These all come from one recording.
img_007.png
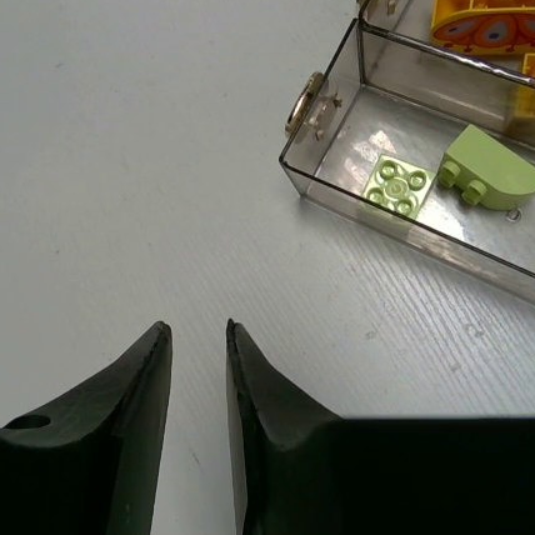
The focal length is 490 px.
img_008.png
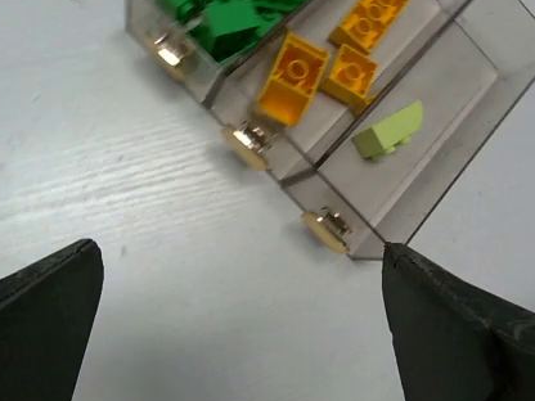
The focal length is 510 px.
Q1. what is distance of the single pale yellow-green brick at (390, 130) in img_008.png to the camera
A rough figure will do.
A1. approximately 366 mm

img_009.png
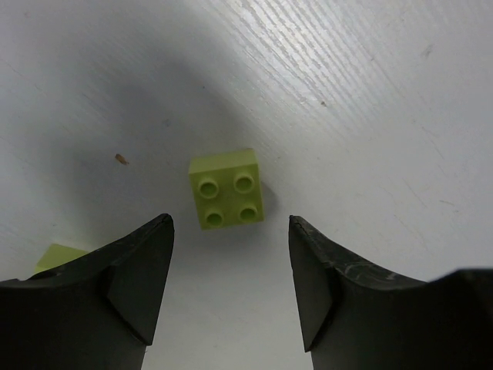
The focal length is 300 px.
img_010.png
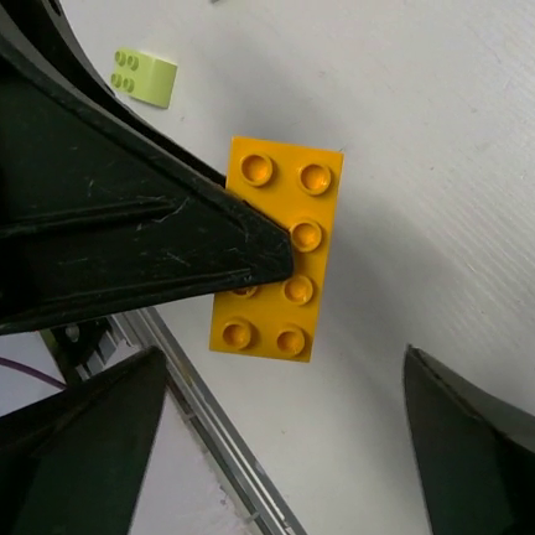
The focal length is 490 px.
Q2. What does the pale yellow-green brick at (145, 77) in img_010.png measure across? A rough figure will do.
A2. approximately 34 mm

